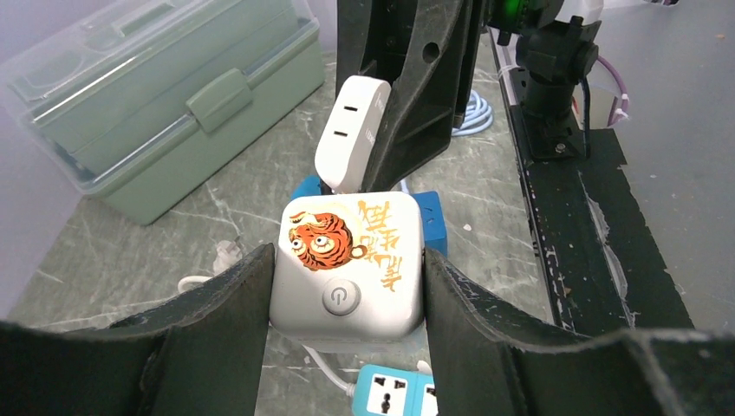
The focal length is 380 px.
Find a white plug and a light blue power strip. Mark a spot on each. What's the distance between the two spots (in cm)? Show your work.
White plug: pixel (353, 123), depth ≈ 16.6 cm
Light blue power strip: pixel (393, 392), depth ≈ 34.7 cm
Difference in the image plane ≈ 21.0 cm
Depth difference = 34.7 − 16.6 = 18.1 cm
Distance = √(difference in the image plane² + depth difference²) = √(21.0² + 18.1²) = 27.7 cm
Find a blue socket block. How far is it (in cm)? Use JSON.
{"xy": [437, 238], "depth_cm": 36.9}
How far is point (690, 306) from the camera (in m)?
0.366
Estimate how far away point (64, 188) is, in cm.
61.0
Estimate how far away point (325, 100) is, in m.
0.666
